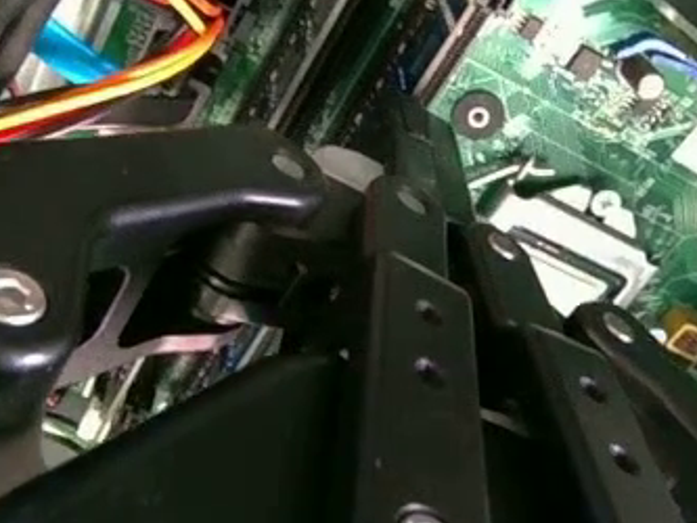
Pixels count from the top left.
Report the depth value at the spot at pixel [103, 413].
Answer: Around 8.3 inches.
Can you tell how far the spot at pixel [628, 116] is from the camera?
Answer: The camera is 7.3 inches from the spot at pixel [628, 116].
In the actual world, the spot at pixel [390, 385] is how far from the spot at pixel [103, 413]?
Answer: My estimate is 5.8 inches.
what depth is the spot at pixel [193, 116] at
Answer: It's about 7.1 inches away.
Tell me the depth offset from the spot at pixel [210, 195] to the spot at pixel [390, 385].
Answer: About -0.9 inches.
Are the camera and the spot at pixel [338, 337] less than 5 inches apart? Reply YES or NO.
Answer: YES
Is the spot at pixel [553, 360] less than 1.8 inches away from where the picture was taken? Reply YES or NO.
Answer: NO
